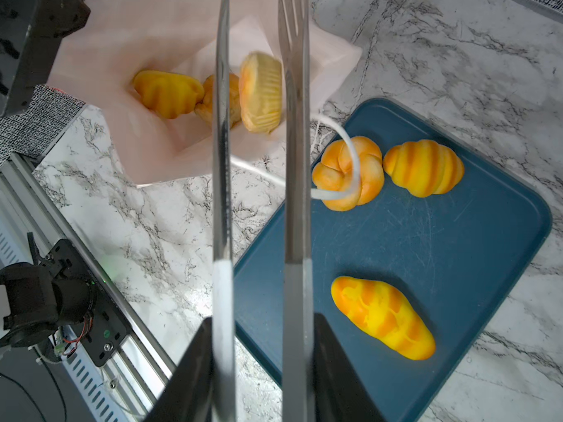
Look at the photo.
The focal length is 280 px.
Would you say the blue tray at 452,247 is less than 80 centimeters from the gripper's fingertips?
Yes
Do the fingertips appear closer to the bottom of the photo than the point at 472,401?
No
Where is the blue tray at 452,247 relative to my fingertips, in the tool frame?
24.4 centimeters to the right / 14.7 centimeters down / 22.2 centimeters forward
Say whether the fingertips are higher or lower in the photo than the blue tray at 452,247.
Lower
